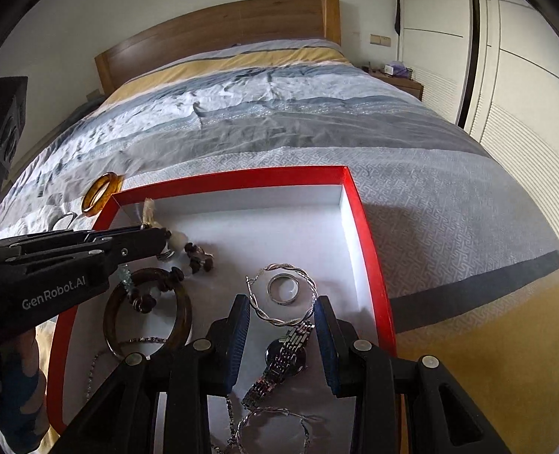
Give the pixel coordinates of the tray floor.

(233, 243)

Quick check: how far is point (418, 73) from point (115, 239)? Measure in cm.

Roughly 179.5 centimetres.

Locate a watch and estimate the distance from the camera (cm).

(284, 357), 10.5 centimetres

